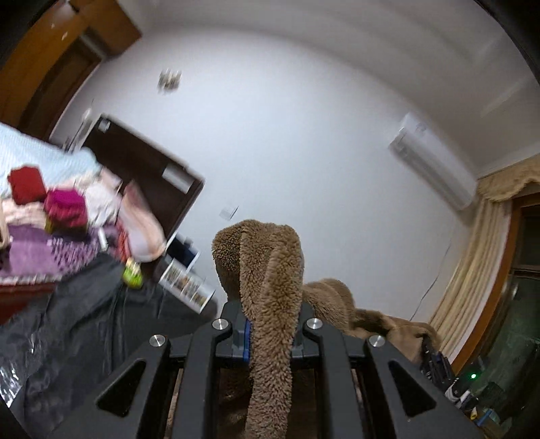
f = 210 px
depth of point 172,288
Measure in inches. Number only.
40.7
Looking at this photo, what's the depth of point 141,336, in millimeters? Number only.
417
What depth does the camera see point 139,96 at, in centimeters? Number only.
149.8
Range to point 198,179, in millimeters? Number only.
1351
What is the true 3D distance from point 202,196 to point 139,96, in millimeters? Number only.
1435
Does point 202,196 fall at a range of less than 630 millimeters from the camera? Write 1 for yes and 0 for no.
0
